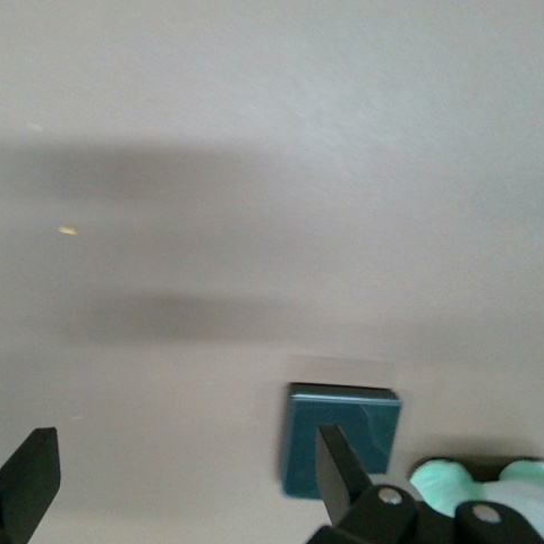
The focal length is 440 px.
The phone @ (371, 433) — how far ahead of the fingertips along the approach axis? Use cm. 11.8 cm.
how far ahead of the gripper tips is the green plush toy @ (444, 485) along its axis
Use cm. 10.8 cm.
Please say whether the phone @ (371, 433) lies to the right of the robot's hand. Yes.
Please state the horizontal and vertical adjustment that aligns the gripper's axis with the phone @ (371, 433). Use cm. Right by 11.4 cm, then down by 6.0 cm.
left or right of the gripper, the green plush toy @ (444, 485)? Right.
